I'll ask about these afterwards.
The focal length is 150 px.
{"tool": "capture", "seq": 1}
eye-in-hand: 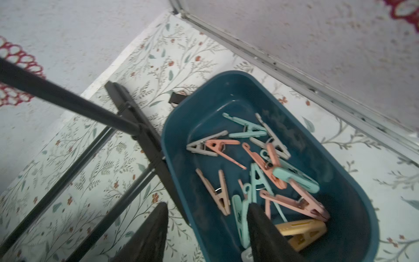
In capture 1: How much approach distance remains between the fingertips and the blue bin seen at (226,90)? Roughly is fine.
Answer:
about 7 inches
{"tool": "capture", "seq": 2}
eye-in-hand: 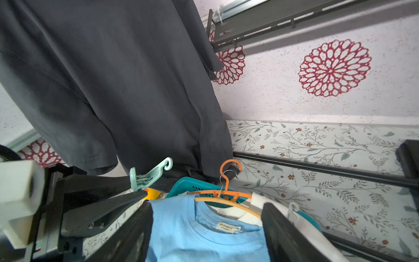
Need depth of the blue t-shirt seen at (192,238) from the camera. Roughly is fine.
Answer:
about 11 inches
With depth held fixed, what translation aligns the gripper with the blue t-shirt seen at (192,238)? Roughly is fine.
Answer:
left 1 inch / down 9 inches
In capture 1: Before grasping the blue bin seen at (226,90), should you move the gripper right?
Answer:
yes
